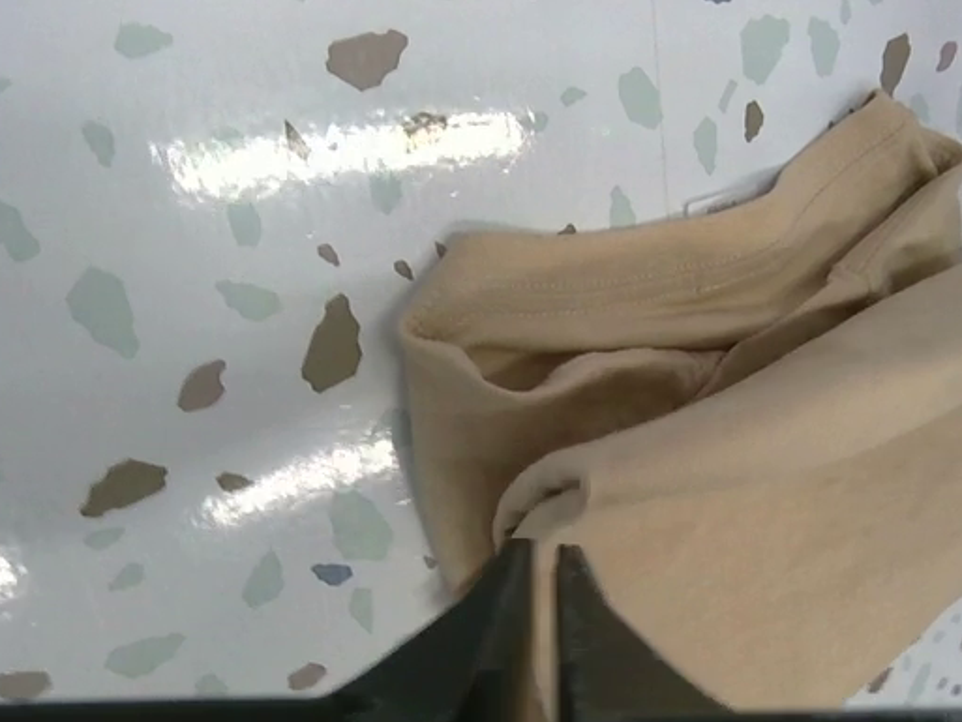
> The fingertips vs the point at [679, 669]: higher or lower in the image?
The fingertips are higher in the image.
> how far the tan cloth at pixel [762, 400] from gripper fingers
The gap is 84 mm.
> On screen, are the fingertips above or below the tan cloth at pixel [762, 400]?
In the camera image, the fingertips are below the tan cloth at pixel [762, 400].
